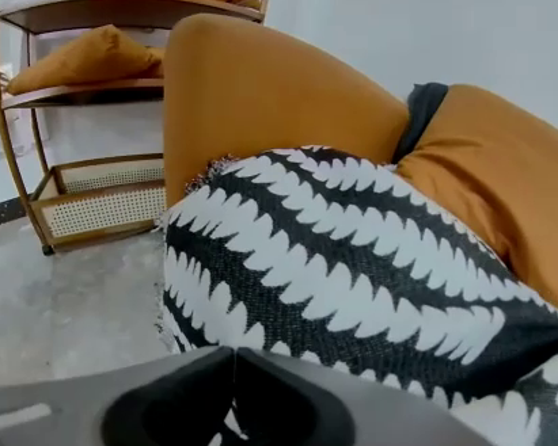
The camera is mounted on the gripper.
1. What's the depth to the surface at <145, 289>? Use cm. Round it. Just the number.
43
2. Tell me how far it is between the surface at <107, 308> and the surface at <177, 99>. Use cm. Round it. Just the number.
48
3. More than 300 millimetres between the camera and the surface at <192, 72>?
No.
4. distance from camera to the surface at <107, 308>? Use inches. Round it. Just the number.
14
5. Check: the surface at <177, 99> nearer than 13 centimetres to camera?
No.
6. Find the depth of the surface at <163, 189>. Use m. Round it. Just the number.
0.56
